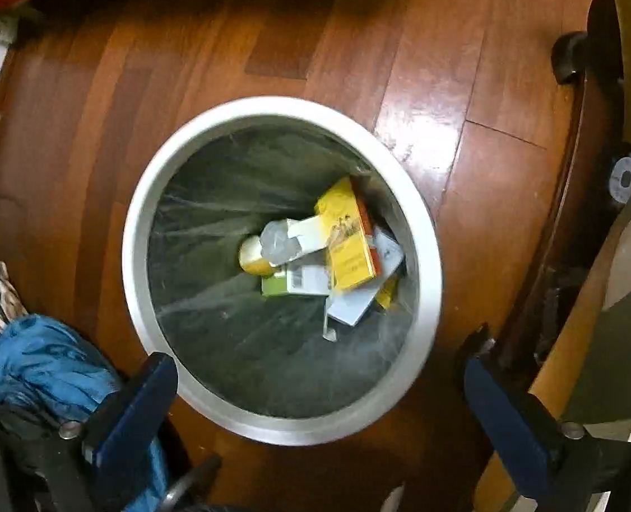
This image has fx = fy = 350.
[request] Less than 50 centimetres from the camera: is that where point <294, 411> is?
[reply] yes
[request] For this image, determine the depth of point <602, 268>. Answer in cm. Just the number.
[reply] 19.0
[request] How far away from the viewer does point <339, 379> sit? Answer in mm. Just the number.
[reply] 280
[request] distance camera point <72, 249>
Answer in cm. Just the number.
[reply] 70.3
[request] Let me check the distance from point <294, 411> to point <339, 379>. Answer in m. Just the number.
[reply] 0.051
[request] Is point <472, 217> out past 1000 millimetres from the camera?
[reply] no
